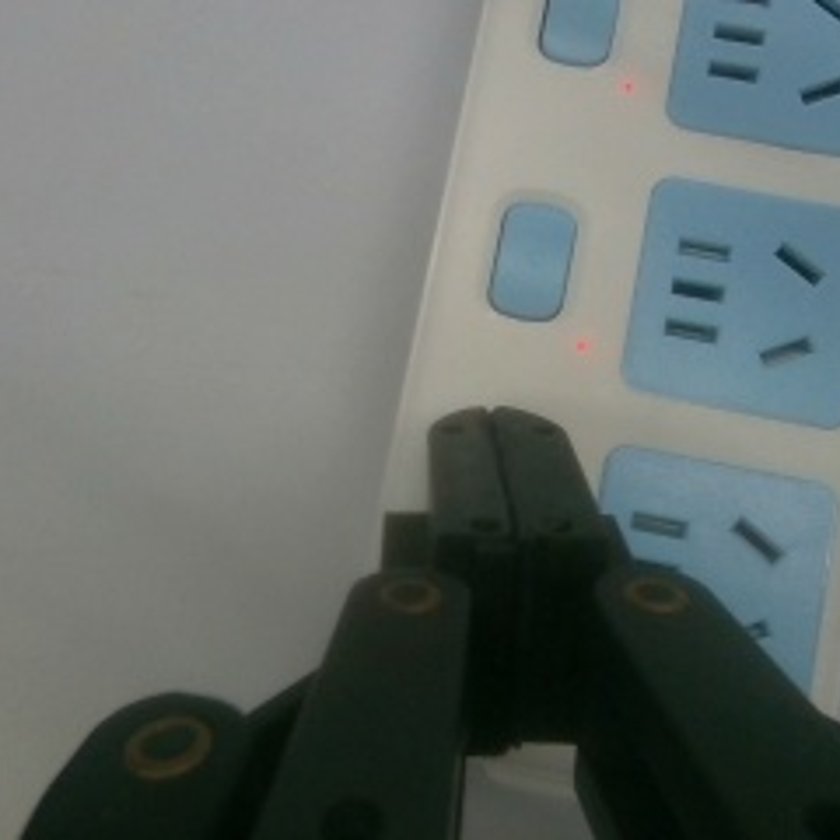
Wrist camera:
Please estimate the real-world length of the blue switch seen at [533, 260], taking its longest visible dimension. [m] Digits only.
Answer:
0.019
How wide does the hand have to open to take the blue switch seen at [533, 260] (m)? Digits only.
Answer:
0.011
How far is the power strip seen at [733, 299] from me, looking through this camera (m)? Digits only.
Answer:
0.116
